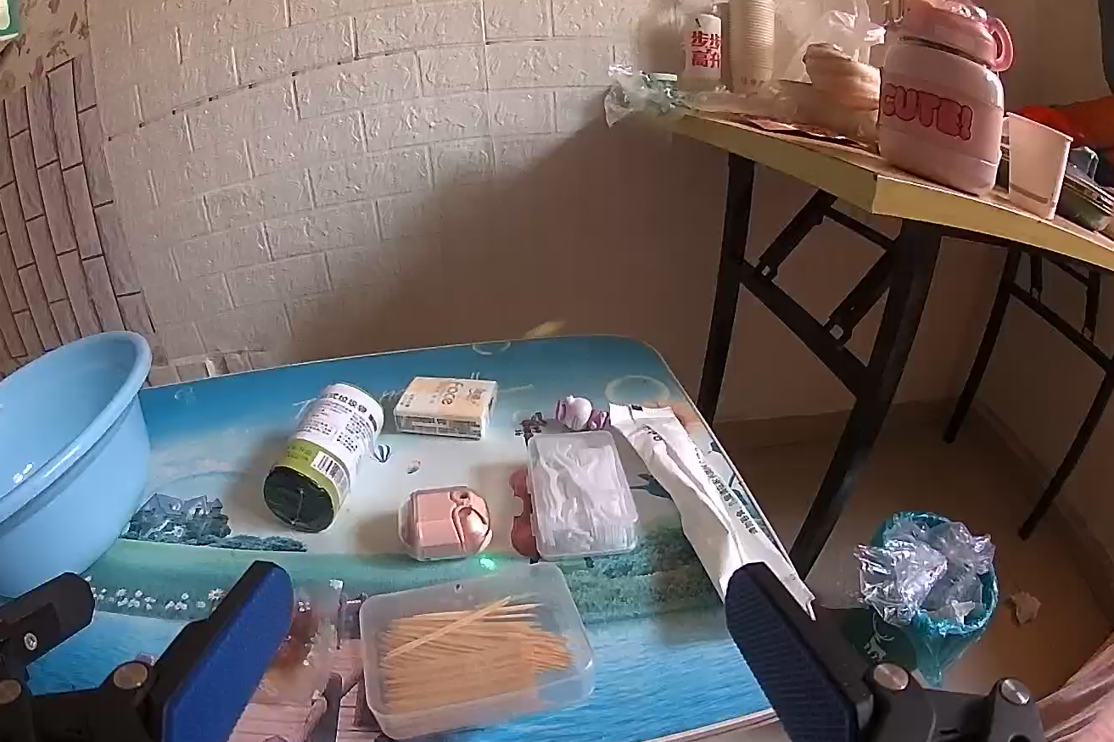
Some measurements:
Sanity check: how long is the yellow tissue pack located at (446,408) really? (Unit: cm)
Around 6.7 cm long.
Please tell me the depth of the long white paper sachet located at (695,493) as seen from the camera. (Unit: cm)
Roughly 26.6 cm from the viewpoint.
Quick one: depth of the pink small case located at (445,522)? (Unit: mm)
The camera is 257 mm from the pink small case located at (445,522).
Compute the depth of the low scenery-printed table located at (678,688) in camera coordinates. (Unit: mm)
I'd say 196 mm.
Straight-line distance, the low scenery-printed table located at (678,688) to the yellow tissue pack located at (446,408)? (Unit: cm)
About 22.9 cm apart.
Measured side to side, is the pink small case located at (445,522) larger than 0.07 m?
No.
